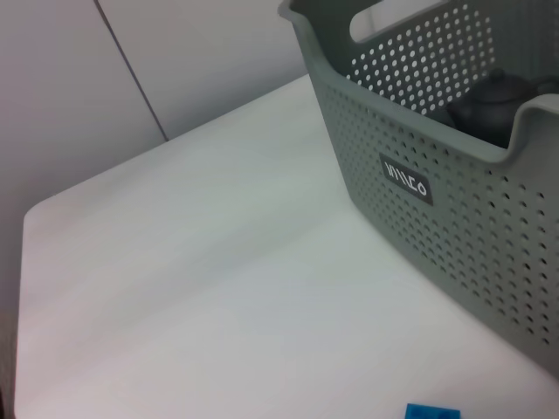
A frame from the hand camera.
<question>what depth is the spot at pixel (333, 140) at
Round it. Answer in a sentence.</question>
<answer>The camera depth at the spot at pixel (333, 140) is 45cm.</answer>
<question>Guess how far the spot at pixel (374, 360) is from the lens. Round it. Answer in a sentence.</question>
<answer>The distance between the lens and the spot at pixel (374, 360) is 36cm.</answer>
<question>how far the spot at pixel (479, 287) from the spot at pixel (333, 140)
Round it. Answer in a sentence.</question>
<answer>The spot at pixel (479, 287) and the spot at pixel (333, 140) are 19cm apart.</answer>
